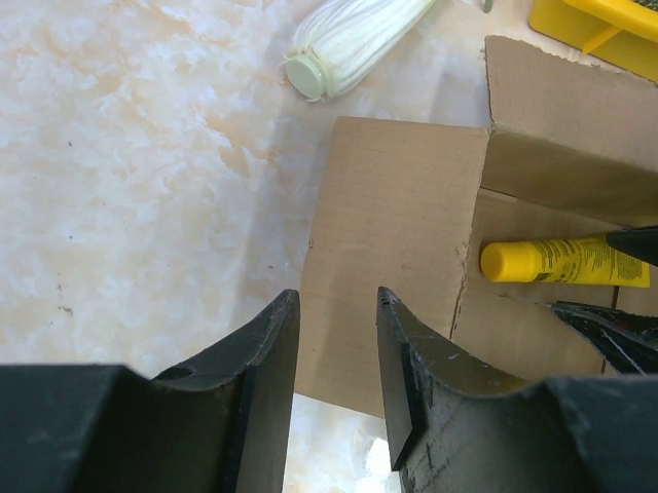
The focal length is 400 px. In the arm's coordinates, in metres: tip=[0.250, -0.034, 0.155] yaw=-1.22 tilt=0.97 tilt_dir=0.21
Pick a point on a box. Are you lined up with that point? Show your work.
Box: at (414, 194)
Going straight down, the gripper lands at: (315, 294)
Error right in the picture ~ 0.049 m
Error up in the picture ~ 0.050 m
Picture right, in the arm's axes = (cos(yaw), sin(yaw)) = (cos(-1.22), sin(-1.22)) = (0.344, -0.939)
Picture up, in the arm's axes = (-sin(yaw), cos(yaw)) = (0.939, 0.344)
Move = error right * picture right + error up * picture up = 0.049 * (0.344, -0.939) + 0.050 * (0.939, 0.344) = (0.064, -0.029) m
New position = tip + move = (0.250, -0.034) + (0.064, -0.029) = (0.314, -0.063) m
Distance to move = sqrt(0.064**2 + (-0.029)**2) = 0.070 m
Lined up (within 0.02 m)? 0.070 >= 0.02, so no
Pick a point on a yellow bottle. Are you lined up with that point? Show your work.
Yellow bottle: at (549, 261)
Going straight down, the gripper lands at: (315, 294)
Error right in the picture ~ 0.176 m
Error up in the picture ~ 0.020 m
Picture right, in the arm's axes = (cos(yaw), sin(yaw)) = (cos(-1.22), sin(-1.22)) = (0.344, -0.939)
Picture up, in the arm's axes = (-sin(yaw), cos(yaw)) = (0.939, 0.344)
Move = error right * picture right + error up * picture up = 0.176 * (0.344, -0.939) + 0.020 * (0.939, 0.344) = (0.079, -0.158) m
New position = tip + move = (0.250, -0.034) + (0.079, -0.158) = (0.329, -0.192) m
Distance to move = sqrt(0.079**2 + (-0.158)**2) = 0.177 m
Lined up (within 0.02 m)? 0.177 >= 0.02, so no
